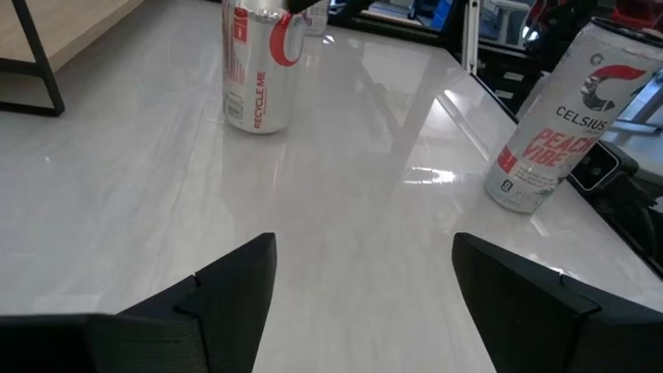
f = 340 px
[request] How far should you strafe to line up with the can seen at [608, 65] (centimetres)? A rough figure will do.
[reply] right by 17 cm
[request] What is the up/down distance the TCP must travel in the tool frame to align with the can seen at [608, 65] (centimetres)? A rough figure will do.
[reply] up by 6 cm
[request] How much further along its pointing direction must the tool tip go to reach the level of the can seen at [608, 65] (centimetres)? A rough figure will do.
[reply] ~14 cm
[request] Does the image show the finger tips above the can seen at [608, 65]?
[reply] no
